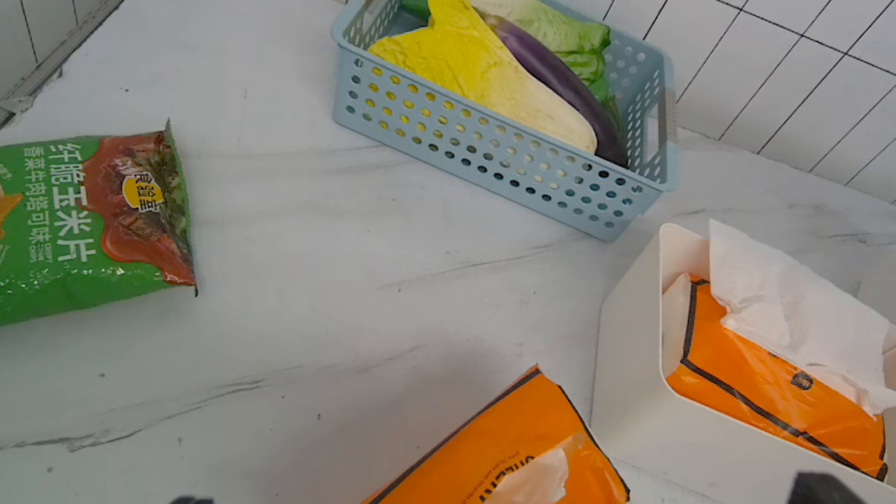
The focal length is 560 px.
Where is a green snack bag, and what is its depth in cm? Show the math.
Pixel: (26, 229)
Edge pixels: (16, 145), (32, 317)
Size in the image = sqrt((32 - 16)**2 + (317 - 145)**2) = 173 px
Real size ~ 10.0 cm
Depth = focal length * real size / size in the image = 560 * 10.0 / 173 = 32.4 cm
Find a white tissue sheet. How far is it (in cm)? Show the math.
Pixel: (792, 313)
Edge pixels: (777, 355), (823, 279)
Size in the image = sqrt((823 - 777)**2 + (355 - 279)**2) = 89 px
Real size ~ 5.7 cm
Depth = focal length * real size / size in the image = 560 * 5.7 / 89 = 35.9 cm
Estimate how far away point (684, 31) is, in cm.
61.6
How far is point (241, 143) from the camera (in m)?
0.43
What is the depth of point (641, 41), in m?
0.57
